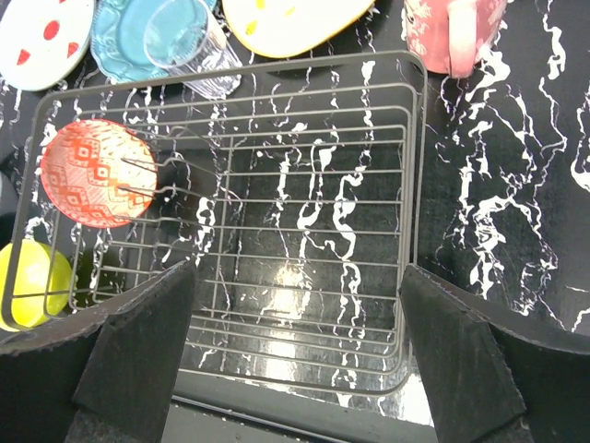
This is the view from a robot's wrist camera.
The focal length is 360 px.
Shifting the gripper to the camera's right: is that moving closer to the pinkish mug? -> yes
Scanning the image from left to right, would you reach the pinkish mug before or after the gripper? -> after
